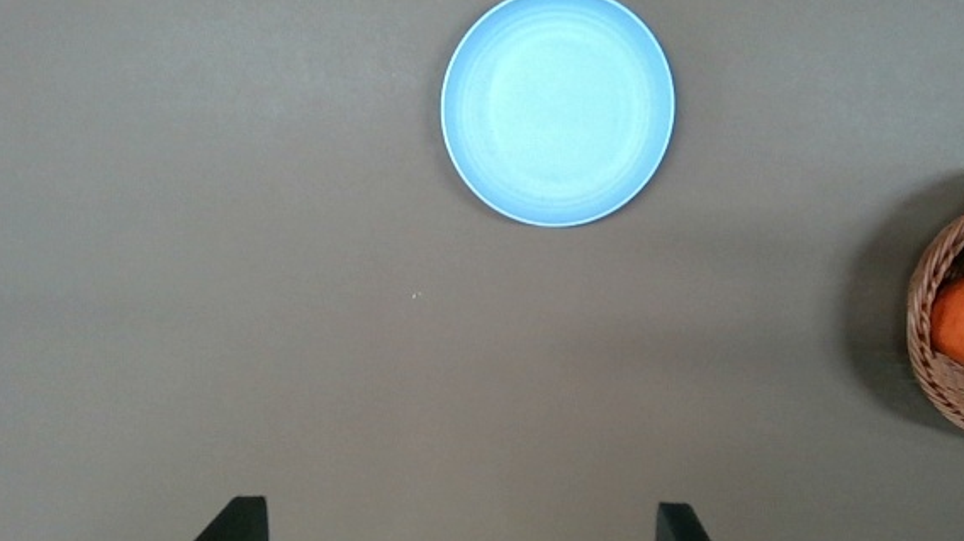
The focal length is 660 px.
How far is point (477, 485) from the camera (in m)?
0.667
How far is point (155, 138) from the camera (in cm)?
60.2
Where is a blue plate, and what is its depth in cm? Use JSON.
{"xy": [557, 89], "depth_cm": 57.4}
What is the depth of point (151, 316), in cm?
64.1
